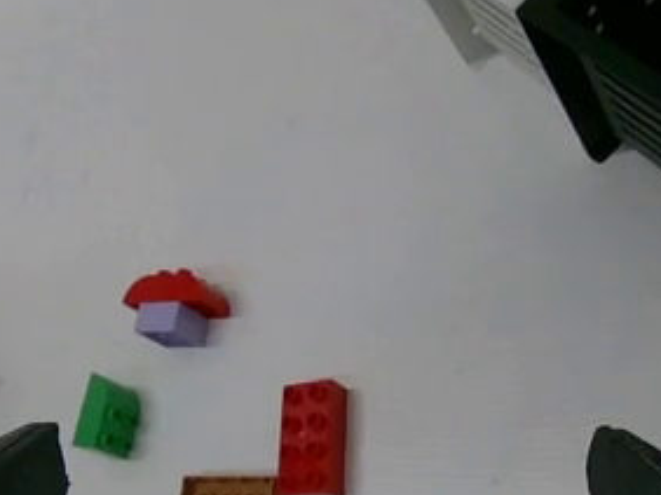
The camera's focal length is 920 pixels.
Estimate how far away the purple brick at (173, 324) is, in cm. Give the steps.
Real size: about 4.3 cm
Edge pixels: (137, 324), (207, 324)
Size in pixels = 207 - 137 = 70 px
Distance from the camera = focal length * real size / size in pixels = 920 * 4.3 / 70 = 56.5 cm
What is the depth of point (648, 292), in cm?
45.5
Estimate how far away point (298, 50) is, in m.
0.63
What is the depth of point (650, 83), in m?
0.35
